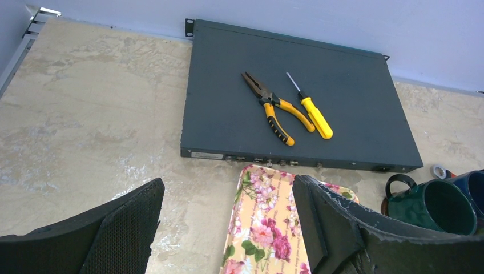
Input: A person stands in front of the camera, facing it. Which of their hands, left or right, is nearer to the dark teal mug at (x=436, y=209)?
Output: left
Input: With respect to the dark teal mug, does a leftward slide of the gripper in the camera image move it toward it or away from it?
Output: away from it
